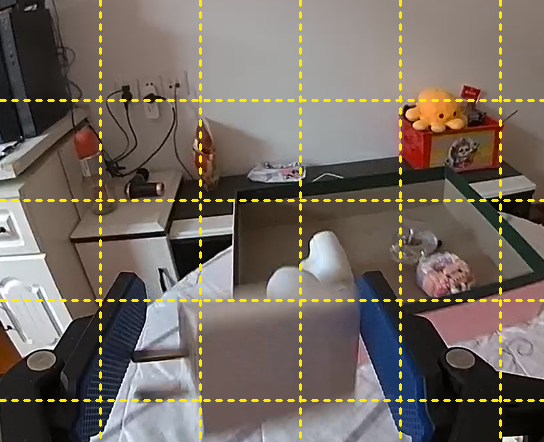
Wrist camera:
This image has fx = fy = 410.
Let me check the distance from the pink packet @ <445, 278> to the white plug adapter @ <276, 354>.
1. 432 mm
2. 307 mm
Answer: 2
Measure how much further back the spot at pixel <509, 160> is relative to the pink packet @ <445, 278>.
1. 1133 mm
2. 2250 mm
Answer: 1
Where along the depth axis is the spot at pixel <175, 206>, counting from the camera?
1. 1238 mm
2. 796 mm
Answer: 1
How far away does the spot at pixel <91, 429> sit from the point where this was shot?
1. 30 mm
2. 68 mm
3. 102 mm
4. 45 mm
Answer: 2
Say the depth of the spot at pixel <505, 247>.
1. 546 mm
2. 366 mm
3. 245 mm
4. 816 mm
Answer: 2
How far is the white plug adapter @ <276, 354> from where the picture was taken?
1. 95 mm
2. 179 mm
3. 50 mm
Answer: 1
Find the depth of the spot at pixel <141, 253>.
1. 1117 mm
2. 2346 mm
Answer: 1
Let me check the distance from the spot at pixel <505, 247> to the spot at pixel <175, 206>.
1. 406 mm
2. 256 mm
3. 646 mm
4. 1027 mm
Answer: 4
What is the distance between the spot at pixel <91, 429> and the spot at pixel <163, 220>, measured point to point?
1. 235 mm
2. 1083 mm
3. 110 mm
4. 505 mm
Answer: 2
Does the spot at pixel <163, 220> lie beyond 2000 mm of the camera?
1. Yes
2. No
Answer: 2
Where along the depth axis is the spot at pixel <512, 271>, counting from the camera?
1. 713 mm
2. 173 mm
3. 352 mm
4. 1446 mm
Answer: 3
